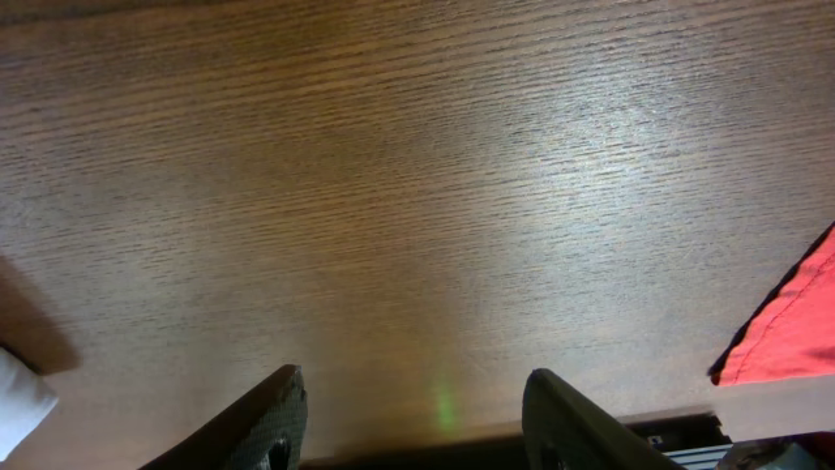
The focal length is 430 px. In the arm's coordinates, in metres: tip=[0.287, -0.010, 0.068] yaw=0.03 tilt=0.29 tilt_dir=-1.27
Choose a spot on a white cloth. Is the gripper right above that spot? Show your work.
White cloth: at (28, 396)
Spot straight below the gripper: (397, 189)
Gap right in the picture ≈ -0.188 m
Gap up in the picture ≈ -0.109 m
Picture right, in the arm's axes = (cos(yaw), sin(yaw)) = (cos(0.03), sin(0.03)) = (1.000, 0.030)
Picture up, in the arm's axes = (-sin(yaw), cos(yaw)) = (-0.030, 1.000)
Move = gap right × picture right + gap up × picture up = -0.188 × (1.000, 0.030) + (-0.109) × (-0.030, 1.000) = (-0.185, -0.115) m
Goal = tip + move = (0.287, -0.010) + (-0.185, -0.115) = (0.102, -0.125) m
Distance to move = √((-0.185)² + (-0.115)²) = 0.218 m
Lined up (within 0.02 m)? 0.218 ≥ 0.02, so no
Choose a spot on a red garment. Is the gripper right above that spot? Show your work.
Red garment: at (784, 350)
Spot straight below the gripper: (397, 189)
Gap right in the picture ≈ 0.221 m
Gap up in the picture ≈ -0.123 m
Picture right, in the arm's axes = (cos(yaw), sin(yaw)) = (cos(0.03), sin(0.03)) = (1.000, 0.030)
Picture up, in the arm's axes = (-sin(yaw), cos(yaw)) = (-0.030, 1.000)
Move = gap right × picture right + gap up × picture up = 0.221 × (1.000, 0.030) + (-0.123) × (-0.030, 1.000) = (0.225, -0.116) m
Goal = tip + move = (0.287, -0.010) + (0.225, -0.116) = (0.512, -0.126) m
Distance to move = √(0.225² + (-0.116)²) = 0.253 m
Lined up (within 0.02 m)? 0.253 ≥ 0.02, so no
